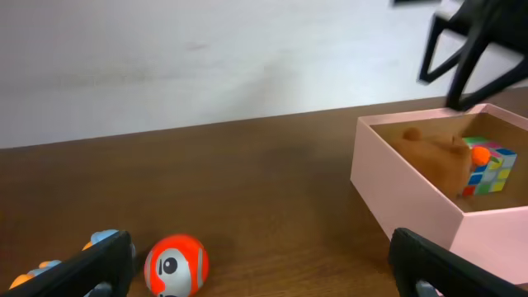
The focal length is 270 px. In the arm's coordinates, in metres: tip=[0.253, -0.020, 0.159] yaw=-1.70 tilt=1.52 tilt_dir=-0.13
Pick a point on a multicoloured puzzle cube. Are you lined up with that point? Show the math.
Multicoloured puzzle cube: pixel (488, 177)
Spot straight below the gripper: below the picture
Gap right in the picture ≈ 0.272 m
Gap up in the picture ≈ 0.206 m
Picture right, in the arm's axes = (cos(yaw), sin(yaw)) = (cos(-1.70), sin(-1.70)) = (-0.129, -0.992)
Picture up, in the arm's axes = (-sin(yaw), cos(yaw)) = (0.992, -0.129)
Move = gap right * picture right + gap up * picture up = 0.272 * (-0.129, -0.992) + 0.206 * (0.992, -0.129) = (0.169, -0.296) m
Target = tip + move = (0.253, -0.020) + (0.169, -0.296) = (0.422, -0.316) m
Length of the move = sqrt(0.169^2 + (-0.296)^2) = 0.341 m
Lined up (within 0.02 m)? 0.341 >= 0.02, so no
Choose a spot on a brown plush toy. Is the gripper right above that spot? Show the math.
Brown plush toy: pixel (437, 153)
Spot straight below the gripper: below the picture
Gap right in the picture ≈ 0.188 m
Gap up in the picture ≈ 0.192 m
Picture right, in the arm's axes = (cos(yaw), sin(yaw)) = (cos(-1.70), sin(-1.70)) = (-0.129, -0.992)
Picture up, in the arm's axes = (-sin(yaw), cos(yaw)) = (0.992, -0.129)
Move = gap right * picture right + gap up * picture up = 0.188 * (-0.129, -0.992) + 0.192 * (0.992, -0.129) = (0.166, -0.211) m
Target = tip + move = (0.253, -0.020) + (0.166, -0.211) = (0.419, -0.231) m
Length of the move = sqrt(0.166^2 + (-0.211)^2) = 0.268 m
Lined up (within 0.02 m)? 0.268 >= 0.02, so no
